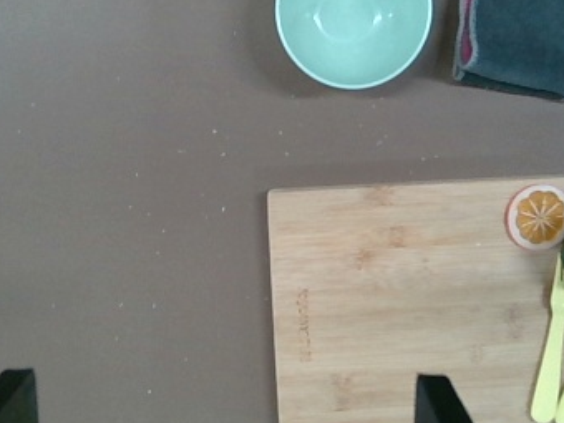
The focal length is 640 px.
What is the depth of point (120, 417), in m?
0.590
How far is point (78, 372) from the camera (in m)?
0.584
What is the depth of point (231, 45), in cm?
54.5
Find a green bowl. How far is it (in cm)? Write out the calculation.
Pixel: (354, 10)
Edges: (276, 9), (430, 9)
Apparent size = 430 − 276 = 154 px
Physical size ≈ 11.8 cm
Distance from the camera = focal length × physical size / apparent size = 640 × 11.8 / 154 = 49.0 cm
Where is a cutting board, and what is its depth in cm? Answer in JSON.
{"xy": [400, 281], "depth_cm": 55.9}
